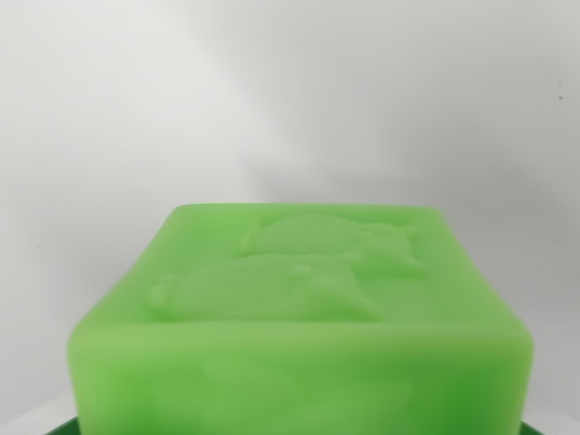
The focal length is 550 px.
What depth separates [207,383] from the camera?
0.226ft

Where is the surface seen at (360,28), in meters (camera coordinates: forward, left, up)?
(0.148, -0.019, 0.052)

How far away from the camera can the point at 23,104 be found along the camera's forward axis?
158mm

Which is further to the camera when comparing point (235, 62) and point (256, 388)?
point (235, 62)

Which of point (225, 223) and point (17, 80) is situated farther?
point (17, 80)

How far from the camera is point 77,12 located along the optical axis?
0.493 ft

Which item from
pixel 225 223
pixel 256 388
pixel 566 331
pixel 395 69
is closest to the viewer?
pixel 256 388

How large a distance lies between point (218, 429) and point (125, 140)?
10.8cm

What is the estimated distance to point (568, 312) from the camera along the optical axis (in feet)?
0.559

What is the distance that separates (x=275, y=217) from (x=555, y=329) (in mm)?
116

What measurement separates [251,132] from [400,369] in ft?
0.337

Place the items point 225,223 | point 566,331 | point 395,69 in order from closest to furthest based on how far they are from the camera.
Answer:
point 225,223 → point 395,69 → point 566,331

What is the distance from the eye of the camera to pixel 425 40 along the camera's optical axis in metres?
0.148

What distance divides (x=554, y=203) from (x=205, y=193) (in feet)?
0.340

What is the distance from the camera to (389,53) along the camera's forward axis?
15.0 cm

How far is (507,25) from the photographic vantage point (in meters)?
0.146

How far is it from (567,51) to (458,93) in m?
0.031

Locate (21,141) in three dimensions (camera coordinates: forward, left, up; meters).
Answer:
(0.162, 0.077, 0.022)

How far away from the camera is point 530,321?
17.2cm

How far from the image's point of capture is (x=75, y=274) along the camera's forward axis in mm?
173

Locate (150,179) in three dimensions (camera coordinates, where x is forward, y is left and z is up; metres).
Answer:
(0.163, 0.041, 0.011)

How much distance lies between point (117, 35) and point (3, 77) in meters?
0.035

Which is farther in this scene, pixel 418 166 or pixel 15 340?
pixel 15 340
